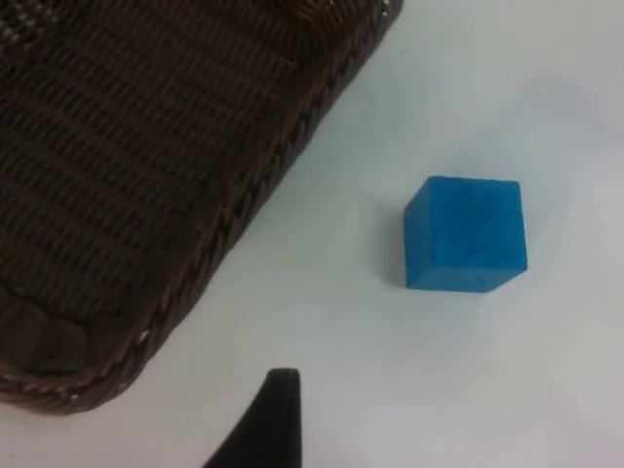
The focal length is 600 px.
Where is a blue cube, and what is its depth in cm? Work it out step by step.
Location: (466, 234)
Endpoints: (404, 234), (524, 234)
Size in the image = 524 − 404 = 120 px
Actual size ≈ 6.6 cm
Depth = focal length × actual size / size in the image = 600 × 6.6 / 120 = 33.0 cm
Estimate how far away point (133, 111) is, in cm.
33.6
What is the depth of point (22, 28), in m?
0.327
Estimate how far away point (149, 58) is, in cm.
34.8
